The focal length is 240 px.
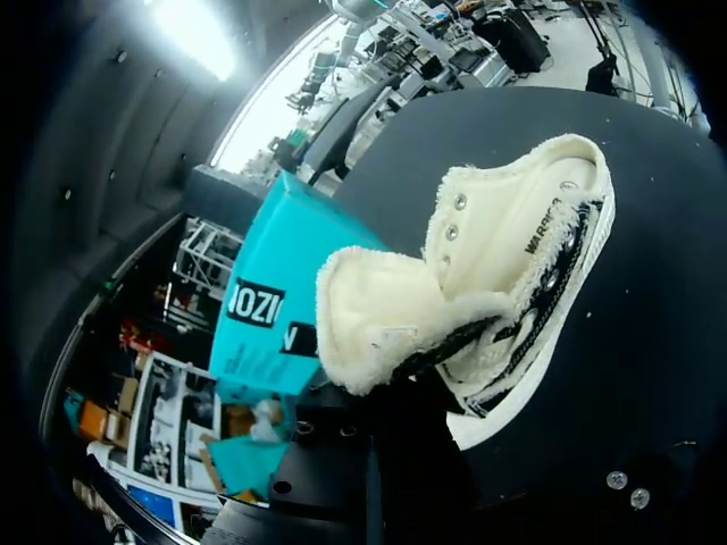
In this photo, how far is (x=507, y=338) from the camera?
0.284ft

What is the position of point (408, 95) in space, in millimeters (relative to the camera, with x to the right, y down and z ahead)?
(463, -2327, 2355)

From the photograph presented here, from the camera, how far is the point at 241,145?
4003 mm

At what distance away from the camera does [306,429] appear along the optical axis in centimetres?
6.6

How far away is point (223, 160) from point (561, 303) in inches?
228.51

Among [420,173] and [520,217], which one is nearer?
[520,217]

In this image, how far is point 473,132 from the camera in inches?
10.91

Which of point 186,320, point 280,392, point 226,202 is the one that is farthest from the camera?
point 186,320

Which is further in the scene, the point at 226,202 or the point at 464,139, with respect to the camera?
the point at 226,202

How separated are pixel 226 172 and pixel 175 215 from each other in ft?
12.024

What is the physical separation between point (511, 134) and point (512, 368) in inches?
10.79

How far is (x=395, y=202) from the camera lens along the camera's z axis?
360 millimetres

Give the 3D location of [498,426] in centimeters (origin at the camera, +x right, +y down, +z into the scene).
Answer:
(9.0, 10.4, 13.0)

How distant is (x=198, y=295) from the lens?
3.119 meters

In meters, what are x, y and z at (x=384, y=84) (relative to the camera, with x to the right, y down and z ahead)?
(0.066, -1.013, 0.939)

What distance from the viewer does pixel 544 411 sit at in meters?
0.111

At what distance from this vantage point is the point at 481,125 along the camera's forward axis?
0.268 meters

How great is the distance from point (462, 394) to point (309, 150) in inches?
83.46

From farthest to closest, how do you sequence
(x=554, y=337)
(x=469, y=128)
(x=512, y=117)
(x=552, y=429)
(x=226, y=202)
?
(x=226, y=202)
(x=469, y=128)
(x=512, y=117)
(x=554, y=337)
(x=552, y=429)

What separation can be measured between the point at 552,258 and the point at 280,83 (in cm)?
548.5

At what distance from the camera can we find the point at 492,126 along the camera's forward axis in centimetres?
24.9

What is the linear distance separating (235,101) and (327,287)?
5511 mm

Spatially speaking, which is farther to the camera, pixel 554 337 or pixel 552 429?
pixel 554 337
